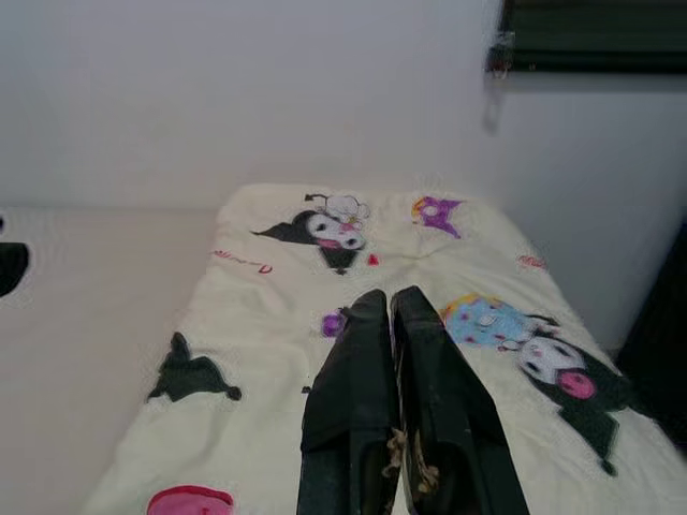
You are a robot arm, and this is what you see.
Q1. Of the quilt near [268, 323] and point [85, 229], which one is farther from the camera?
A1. point [85, 229]

